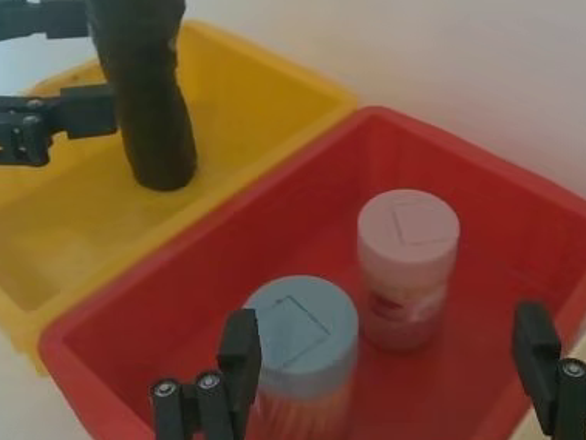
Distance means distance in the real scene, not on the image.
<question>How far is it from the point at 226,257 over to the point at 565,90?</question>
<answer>8.8 inches</answer>
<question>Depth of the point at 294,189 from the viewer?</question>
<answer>14.4 inches</answer>
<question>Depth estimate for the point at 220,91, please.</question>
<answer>18.9 inches</answer>
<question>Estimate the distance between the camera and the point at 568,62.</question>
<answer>13.4 inches</answer>
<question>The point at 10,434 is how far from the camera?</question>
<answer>12.6 inches</answer>
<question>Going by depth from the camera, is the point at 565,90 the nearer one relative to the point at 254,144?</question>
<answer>Yes</answer>
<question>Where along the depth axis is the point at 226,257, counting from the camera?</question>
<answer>13.6 inches</answer>
